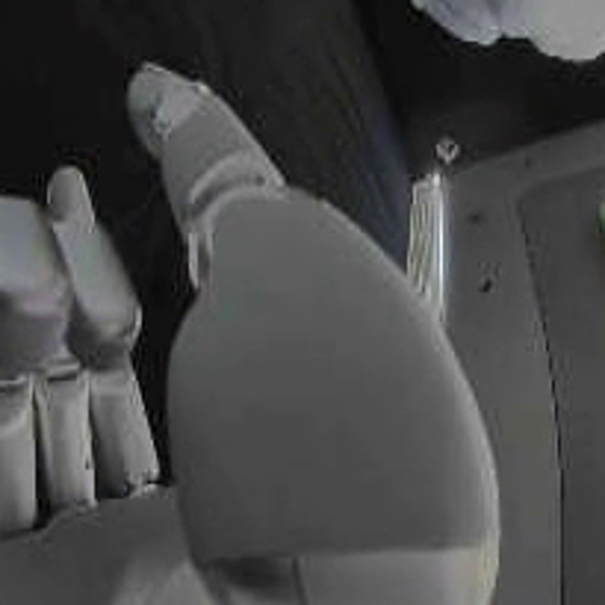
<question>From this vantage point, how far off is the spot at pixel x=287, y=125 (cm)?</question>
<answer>~144.6 centimeters.</answer>
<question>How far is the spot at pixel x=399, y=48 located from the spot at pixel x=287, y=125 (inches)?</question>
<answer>~66.6 inches.</answer>
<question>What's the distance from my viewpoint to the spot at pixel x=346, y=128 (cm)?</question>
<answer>~202.8 centimeters.</answer>
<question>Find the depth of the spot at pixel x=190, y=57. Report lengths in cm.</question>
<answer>~95.6 centimeters.</answer>
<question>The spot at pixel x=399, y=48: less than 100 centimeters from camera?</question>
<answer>Nope.</answer>
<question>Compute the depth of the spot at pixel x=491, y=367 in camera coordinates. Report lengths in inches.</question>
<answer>~77.8 inches.</answer>
